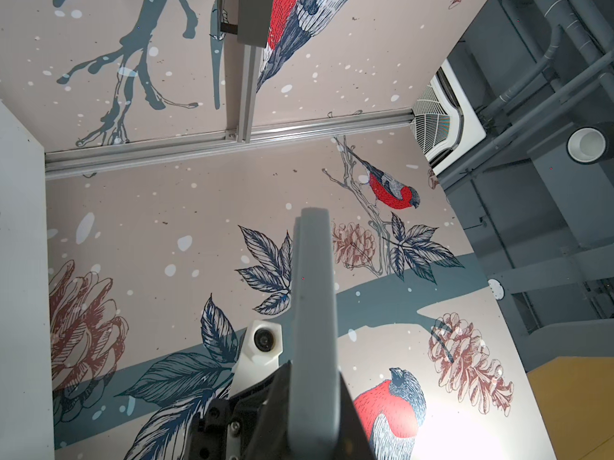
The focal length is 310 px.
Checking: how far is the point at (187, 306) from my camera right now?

~25.9 inches.

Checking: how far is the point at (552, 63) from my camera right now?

~69.3 inches.

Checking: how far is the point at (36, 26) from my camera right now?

~16.9 inches.

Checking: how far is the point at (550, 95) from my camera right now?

~73.1 inches.

